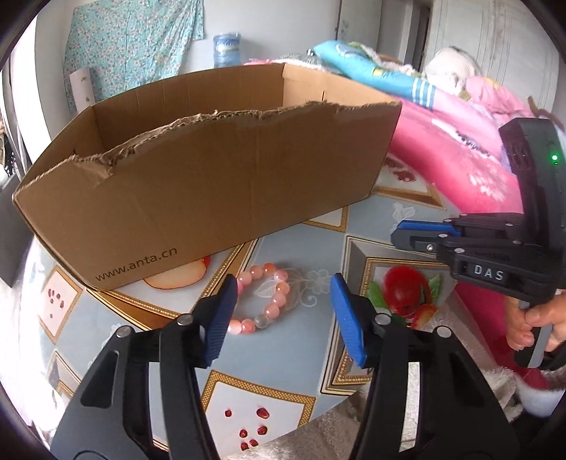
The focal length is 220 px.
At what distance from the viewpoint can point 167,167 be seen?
3.89 inches

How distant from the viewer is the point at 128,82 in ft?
4.060

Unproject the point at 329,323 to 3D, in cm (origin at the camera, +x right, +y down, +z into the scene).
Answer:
(3.1, 6.8, 13.7)

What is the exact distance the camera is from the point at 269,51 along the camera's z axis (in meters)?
1.702

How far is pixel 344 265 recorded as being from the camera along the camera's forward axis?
17.1 centimetres

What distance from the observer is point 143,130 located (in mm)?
240

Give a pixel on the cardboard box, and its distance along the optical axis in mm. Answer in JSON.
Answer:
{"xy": [211, 183], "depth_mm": 122}

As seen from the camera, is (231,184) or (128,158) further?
(231,184)

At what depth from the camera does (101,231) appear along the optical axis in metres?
0.099

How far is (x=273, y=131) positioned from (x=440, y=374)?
0.446 ft

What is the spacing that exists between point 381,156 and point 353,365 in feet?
0.593

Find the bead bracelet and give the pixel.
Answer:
(272,300)

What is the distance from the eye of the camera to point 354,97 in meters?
0.193

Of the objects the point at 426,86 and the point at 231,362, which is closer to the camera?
the point at 231,362

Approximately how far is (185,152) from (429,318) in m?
0.208

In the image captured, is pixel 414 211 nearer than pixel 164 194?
No

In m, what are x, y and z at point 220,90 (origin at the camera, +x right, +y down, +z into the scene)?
(-0.093, -0.195, 0.262)

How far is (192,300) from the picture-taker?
0.141m

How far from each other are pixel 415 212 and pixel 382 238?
7.0 centimetres
